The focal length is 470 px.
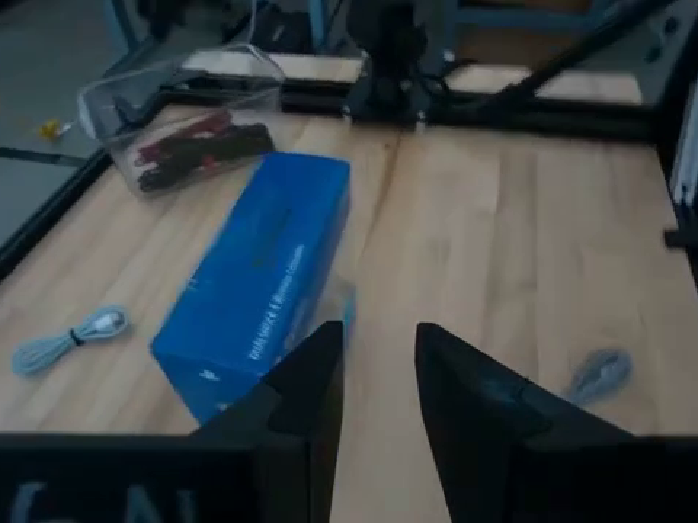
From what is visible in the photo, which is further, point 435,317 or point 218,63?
point 218,63

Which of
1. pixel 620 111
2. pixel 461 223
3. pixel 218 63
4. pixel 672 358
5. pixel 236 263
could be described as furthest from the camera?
pixel 218 63

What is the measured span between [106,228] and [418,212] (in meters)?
0.381

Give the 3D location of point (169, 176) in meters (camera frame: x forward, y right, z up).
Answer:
(0.607, -0.233, 0.110)

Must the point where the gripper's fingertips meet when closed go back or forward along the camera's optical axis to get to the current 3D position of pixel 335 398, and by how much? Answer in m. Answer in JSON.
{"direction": "back", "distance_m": 0.023}

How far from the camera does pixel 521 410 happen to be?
66 millimetres

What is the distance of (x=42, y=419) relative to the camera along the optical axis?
410mm

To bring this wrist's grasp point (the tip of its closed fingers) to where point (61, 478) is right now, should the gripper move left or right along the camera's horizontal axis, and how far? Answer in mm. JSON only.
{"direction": "left", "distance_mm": 30}

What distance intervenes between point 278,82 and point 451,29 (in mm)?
1932

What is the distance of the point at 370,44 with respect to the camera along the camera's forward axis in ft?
2.011

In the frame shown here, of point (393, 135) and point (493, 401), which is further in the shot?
point (393, 135)

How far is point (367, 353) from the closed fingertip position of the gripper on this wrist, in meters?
0.339

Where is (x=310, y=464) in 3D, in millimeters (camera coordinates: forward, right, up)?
(62, -5, -27)

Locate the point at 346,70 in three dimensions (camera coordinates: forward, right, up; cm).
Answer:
(80.0, -0.4, 32.4)

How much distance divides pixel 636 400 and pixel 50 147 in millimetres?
2639

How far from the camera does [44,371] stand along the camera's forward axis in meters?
0.443

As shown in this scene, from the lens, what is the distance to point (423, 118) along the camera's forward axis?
0.668 m

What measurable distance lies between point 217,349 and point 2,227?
2.160 meters

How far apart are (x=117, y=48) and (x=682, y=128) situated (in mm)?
3271

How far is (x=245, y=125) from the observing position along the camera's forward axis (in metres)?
0.611

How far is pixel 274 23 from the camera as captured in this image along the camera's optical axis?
264.7 cm

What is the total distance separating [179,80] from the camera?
77.9 centimetres

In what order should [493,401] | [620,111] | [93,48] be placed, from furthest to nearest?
1. [93,48]
2. [620,111]
3. [493,401]

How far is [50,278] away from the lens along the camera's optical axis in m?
0.522

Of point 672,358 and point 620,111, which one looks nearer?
point 672,358

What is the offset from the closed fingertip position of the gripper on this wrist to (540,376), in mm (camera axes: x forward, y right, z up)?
(309, 161, -83)

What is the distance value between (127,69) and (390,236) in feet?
9.556
